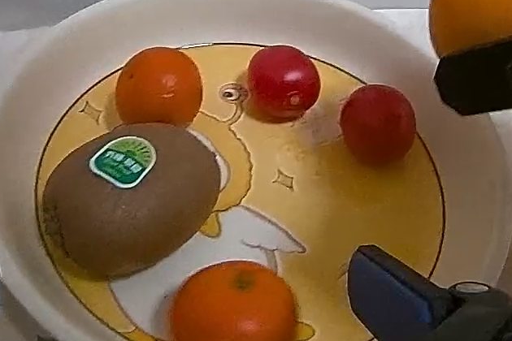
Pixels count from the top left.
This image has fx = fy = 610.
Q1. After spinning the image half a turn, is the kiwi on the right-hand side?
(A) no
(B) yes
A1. B

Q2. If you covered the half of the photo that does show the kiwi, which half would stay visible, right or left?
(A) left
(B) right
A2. B

